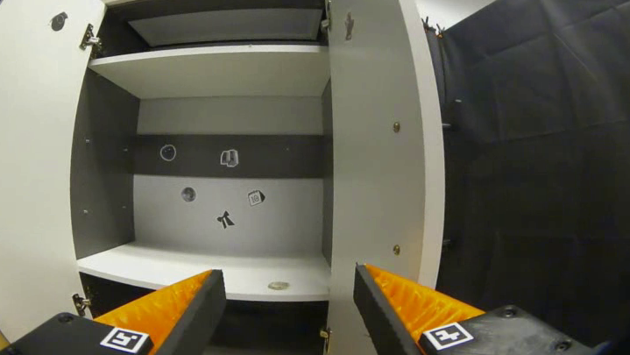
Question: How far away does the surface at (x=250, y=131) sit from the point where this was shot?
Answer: Approximately 67.9 centimeters.

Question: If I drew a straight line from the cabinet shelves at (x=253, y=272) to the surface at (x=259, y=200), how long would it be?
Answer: Approximately 22.4 centimeters.

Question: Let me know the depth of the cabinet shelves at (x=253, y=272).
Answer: Approximately 52.1 centimeters.

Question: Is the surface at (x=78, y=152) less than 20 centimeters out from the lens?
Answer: No.

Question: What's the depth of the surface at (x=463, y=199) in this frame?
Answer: Approximately 97.5 centimeters.

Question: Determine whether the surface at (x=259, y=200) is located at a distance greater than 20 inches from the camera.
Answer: Yes.

